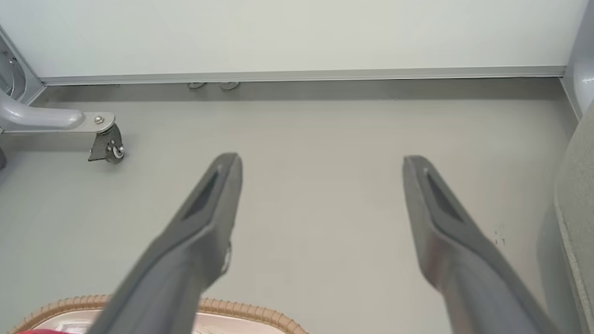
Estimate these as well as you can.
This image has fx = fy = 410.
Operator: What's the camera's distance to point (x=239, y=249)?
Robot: About 57.2 cm.
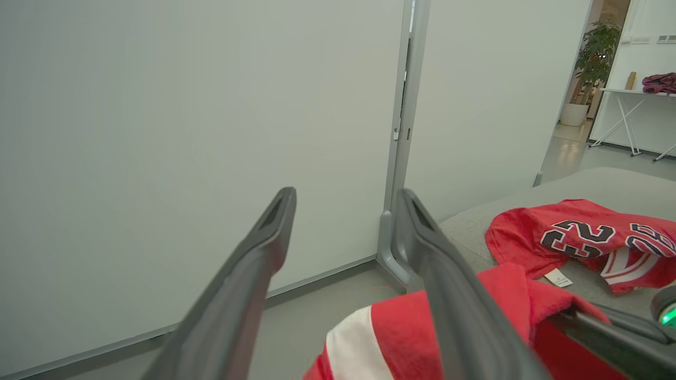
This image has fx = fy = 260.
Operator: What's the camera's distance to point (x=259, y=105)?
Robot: About 53.7 cm.
